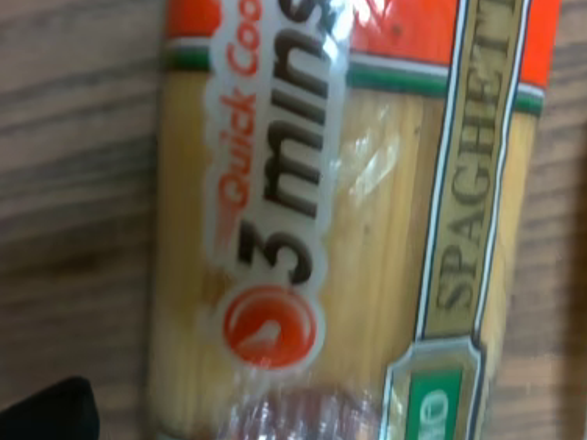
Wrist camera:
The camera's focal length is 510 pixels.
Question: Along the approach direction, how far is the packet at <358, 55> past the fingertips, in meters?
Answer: 0.022m.

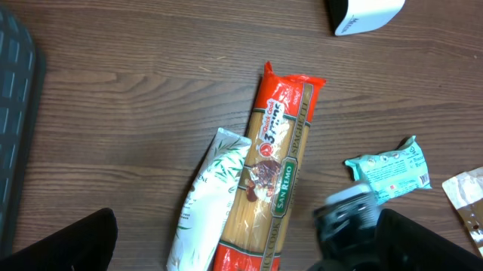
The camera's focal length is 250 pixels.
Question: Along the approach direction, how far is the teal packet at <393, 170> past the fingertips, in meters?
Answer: 0.224m.

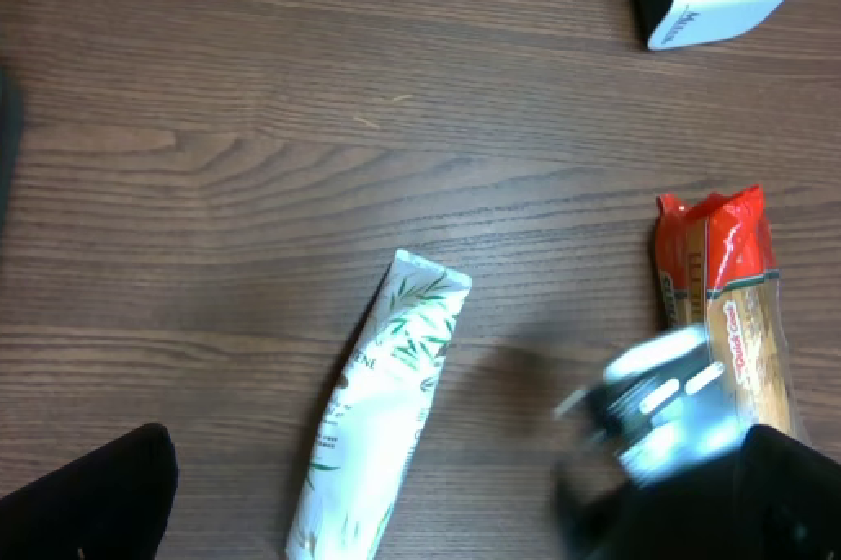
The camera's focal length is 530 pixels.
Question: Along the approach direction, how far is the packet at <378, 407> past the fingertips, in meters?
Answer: 0.158m.

